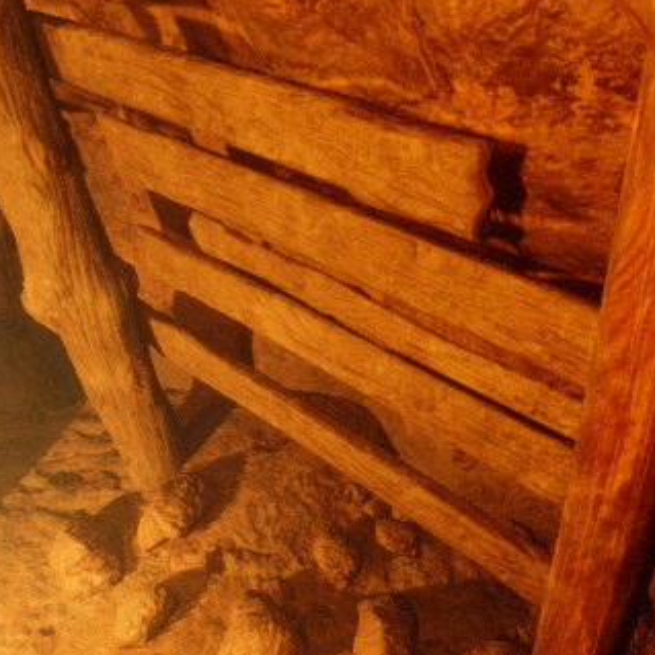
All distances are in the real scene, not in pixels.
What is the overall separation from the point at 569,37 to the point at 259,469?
9.37ft

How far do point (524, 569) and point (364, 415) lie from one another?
1.95 m

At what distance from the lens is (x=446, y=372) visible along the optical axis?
1925mm

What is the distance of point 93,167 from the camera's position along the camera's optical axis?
13.2 feet

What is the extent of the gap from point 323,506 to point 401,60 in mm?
2436

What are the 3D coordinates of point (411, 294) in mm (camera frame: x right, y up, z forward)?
(251, 92, 1858)

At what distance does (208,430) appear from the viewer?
412 centimetres

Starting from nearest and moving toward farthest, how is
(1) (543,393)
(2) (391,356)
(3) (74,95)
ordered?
1. (1) (543,393)
2. (2) (391,356)
3. (3) (74,95)

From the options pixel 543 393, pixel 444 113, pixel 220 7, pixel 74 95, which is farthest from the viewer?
pixel 74 95

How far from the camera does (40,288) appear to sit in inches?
125

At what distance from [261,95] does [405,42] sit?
0.43 m

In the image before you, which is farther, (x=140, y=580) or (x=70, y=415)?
(x=70, y=415)

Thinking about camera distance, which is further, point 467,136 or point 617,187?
point 617,187

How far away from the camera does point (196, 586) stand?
3.38 m

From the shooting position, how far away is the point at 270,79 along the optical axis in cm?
190

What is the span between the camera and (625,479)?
3.97ft

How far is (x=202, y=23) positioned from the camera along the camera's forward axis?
2.80m

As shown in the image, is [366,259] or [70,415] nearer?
[366,259]

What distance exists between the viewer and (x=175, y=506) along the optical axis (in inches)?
138

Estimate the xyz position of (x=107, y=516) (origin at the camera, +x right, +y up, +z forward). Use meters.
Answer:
(-1.14, -1.03, 3.84)

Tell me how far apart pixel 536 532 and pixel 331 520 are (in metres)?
1.09

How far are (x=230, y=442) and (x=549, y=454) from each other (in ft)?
8.18

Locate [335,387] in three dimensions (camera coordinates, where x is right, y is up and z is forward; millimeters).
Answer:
(82, -364, 4034)
